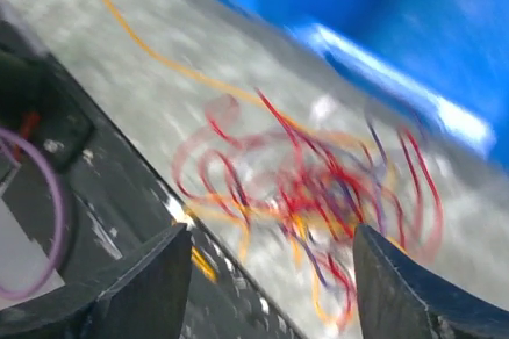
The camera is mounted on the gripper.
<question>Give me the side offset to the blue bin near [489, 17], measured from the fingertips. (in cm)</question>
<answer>12.2 cm to the right</answer>
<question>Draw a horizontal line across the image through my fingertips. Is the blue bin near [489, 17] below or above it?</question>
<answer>above</answer>
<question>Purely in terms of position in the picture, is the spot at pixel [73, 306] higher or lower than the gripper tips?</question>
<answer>lower</answer>
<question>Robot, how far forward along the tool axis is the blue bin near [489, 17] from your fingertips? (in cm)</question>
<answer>16.3 cm</answer>
